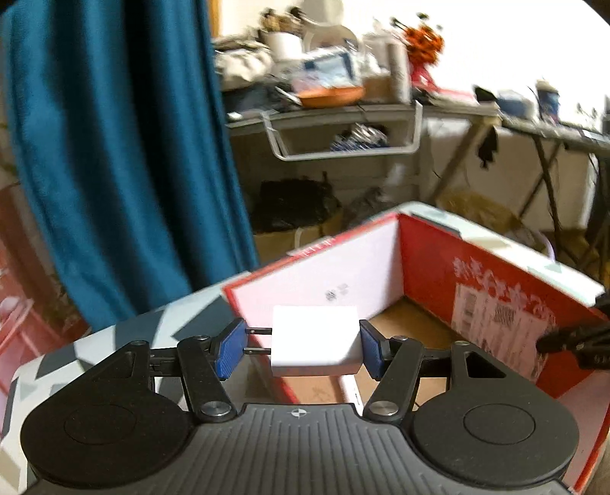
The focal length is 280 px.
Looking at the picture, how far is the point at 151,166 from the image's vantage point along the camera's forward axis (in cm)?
40.4

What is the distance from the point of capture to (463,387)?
62mm

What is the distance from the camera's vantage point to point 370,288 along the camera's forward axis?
0.340 metres

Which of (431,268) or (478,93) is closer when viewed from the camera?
(431,268)

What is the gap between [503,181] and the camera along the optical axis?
1.121 meters

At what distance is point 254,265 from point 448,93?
0.665 meters

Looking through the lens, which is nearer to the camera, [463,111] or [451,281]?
[451,281]

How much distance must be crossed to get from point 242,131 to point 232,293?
1.609ft

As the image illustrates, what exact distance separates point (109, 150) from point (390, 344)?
40.4 centimetres

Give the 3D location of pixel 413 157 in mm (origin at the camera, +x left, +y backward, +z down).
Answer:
(-491, -1127, -440)

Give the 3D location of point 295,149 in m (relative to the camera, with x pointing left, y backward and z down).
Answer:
(0.013, -0.669, -0.266)

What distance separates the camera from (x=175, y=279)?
0.473 metres

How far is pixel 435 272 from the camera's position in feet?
1.011

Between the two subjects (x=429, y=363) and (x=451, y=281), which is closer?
(x=429, y=363)

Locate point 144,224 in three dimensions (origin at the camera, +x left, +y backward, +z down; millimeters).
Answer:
(243, -396, -52)

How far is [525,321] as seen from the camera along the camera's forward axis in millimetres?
206

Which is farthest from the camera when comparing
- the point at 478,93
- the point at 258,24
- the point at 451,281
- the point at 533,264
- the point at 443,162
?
the point at 443,162

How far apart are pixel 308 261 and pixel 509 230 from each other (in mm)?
984

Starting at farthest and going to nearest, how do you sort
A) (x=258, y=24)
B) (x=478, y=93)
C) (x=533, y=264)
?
(x=258, y=24), (x=478, y=93), (x=533, y=264)

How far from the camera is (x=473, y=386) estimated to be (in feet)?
0.201

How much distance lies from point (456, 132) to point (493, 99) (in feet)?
1.451

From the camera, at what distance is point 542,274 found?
36.7 centimetres

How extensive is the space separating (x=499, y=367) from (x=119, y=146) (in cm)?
44.9
